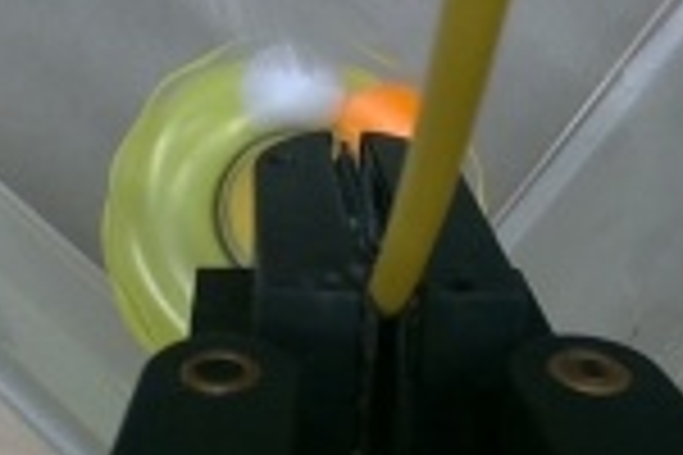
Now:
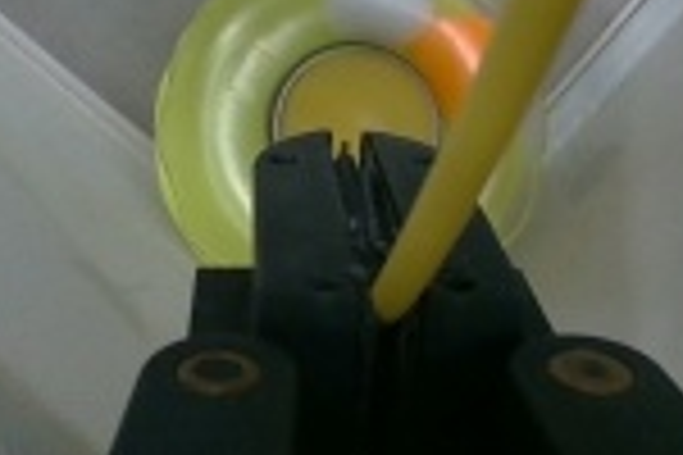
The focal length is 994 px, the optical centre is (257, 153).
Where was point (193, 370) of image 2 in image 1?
on the gripper
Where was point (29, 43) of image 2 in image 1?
[52, 232]
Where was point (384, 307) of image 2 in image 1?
on the gripper
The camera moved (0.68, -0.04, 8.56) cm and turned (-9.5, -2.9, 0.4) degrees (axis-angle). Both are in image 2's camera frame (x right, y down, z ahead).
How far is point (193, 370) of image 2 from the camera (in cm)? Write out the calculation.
Match in image 1: it moves with the camera, so can't triangulate
Depth: about 7.5 cm
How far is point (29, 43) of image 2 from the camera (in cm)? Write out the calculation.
Match in image 1: (52, 232)
Lens distortion: small
With the camera's turn undone = (52, 232) rotated by (9.5, 2.9, -0.4) degrees = (104, 68)
Parallax in x = 104 - 29 = 75 px
Pixels from centre = 104 - 257 = -153 px
Depth = (focal length * move right - pixels from centre * move ahead) / parallax = (994 * 0.68 - (-153) * 8.56) / 75 = (675.92 - (-1309.68)) / 75 = 1985.6 / 75 = 26.5 cm
